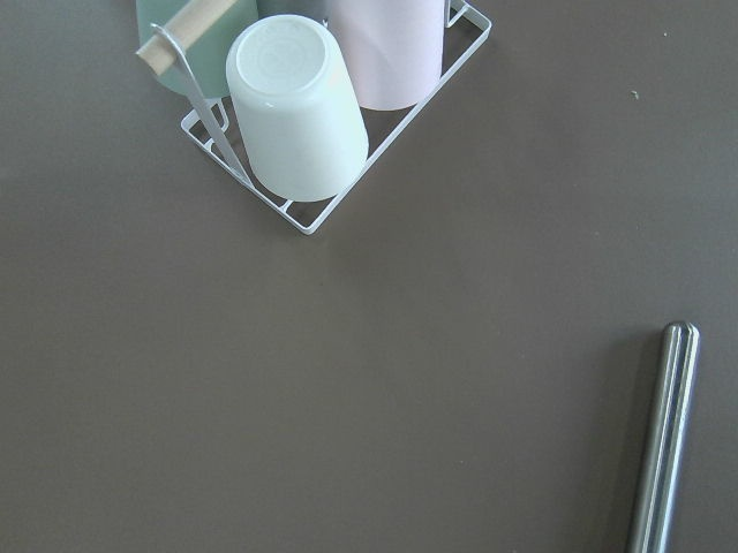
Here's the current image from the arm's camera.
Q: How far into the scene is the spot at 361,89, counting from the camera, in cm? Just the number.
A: 32.4
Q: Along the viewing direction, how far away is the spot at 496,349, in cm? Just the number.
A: 39.7
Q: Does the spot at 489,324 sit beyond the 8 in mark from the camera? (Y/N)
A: Y
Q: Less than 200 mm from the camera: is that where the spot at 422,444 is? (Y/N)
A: N
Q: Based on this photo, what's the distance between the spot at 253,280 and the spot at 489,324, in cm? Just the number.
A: 18.1
